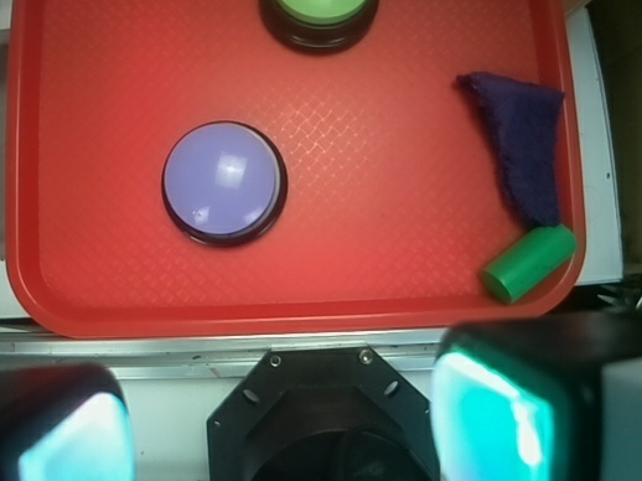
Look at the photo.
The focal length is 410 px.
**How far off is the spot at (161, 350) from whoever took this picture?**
about 27.2 centimeters

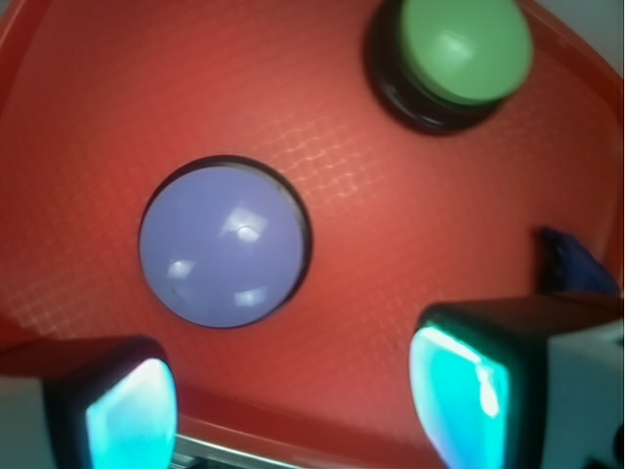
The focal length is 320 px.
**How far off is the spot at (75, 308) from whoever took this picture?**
about 16.2 centimeters

